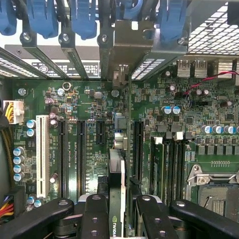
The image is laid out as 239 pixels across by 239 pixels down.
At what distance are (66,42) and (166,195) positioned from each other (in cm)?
19.2

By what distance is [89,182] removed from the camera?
0.701 ft

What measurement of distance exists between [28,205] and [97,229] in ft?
0.536

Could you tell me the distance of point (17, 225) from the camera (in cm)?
7.6

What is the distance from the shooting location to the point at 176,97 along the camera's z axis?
8.60 inches

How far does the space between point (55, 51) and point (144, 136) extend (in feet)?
0.447

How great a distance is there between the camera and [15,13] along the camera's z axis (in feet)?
0.304

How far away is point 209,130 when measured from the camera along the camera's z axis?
222 mm

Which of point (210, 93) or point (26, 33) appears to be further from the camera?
point (210, 93)

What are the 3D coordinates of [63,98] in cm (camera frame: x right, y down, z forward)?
(-6.0, -2.3, 20.8)

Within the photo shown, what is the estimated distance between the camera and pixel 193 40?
0.146 meters

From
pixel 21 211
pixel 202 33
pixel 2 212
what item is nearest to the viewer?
pixel 202 33

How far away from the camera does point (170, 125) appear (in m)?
0.218

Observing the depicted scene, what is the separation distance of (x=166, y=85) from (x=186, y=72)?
0.079 ft

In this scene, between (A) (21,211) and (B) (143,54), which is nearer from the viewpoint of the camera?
(B) (143,54)

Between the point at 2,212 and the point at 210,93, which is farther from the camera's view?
the point at 210,93

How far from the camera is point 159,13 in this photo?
95 mm

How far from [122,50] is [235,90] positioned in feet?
0.567

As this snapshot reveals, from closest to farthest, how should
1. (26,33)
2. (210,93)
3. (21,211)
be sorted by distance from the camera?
(26,33) < (21,211) < (210,93)

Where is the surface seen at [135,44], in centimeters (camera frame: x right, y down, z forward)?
(0.8, -3.9, 10.3)

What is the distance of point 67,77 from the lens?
19.9cm

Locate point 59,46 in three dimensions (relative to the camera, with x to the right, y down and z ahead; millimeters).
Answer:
(-33, -40, 105)

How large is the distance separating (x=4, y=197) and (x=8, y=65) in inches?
5.21
